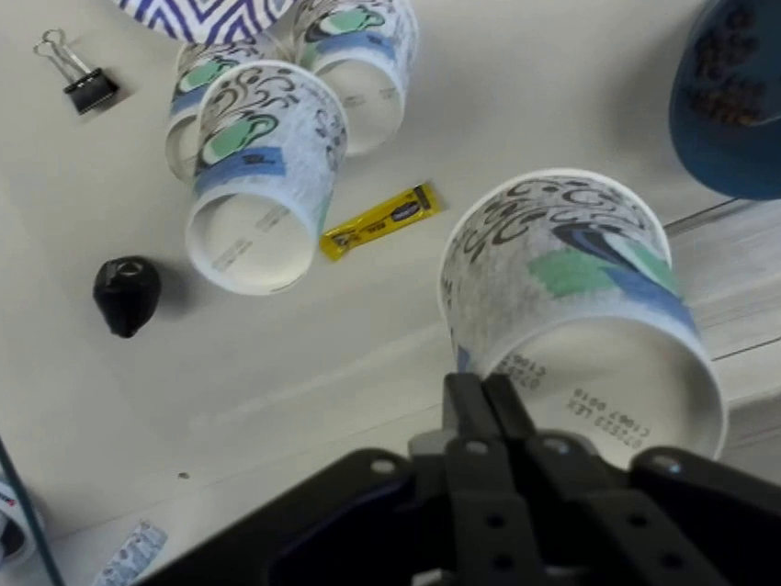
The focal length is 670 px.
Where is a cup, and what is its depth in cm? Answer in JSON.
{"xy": [271, 122], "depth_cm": 33.2}
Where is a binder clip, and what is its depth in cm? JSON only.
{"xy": [92, 88], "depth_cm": 48.6}
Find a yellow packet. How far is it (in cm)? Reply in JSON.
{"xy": [414, 205], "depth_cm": 55.9}
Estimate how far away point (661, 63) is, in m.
0.486
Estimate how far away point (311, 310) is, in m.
0.650
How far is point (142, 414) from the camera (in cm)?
75.6
